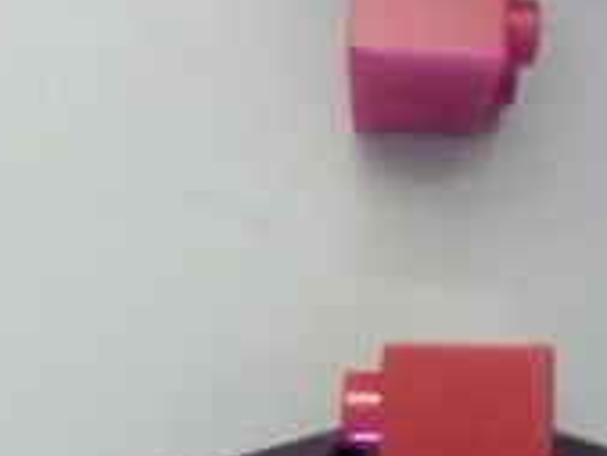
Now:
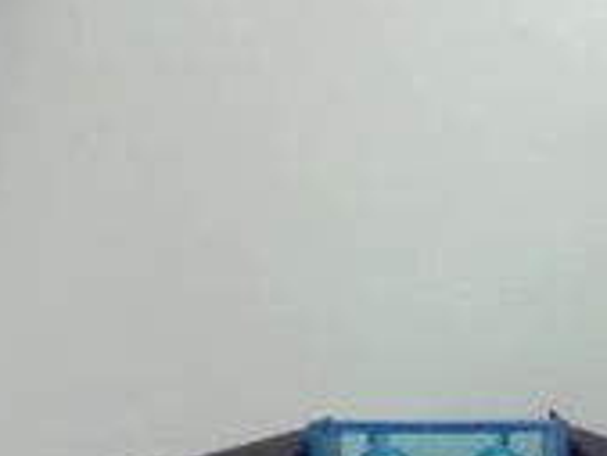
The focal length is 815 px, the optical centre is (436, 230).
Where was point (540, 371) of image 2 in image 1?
out of view
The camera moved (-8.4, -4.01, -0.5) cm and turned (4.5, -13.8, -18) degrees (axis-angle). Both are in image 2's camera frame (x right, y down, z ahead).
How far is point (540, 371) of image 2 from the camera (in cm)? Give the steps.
Same point in image 1: out of view, so can't triangulate
Estimated depth ~ 14.2 cm
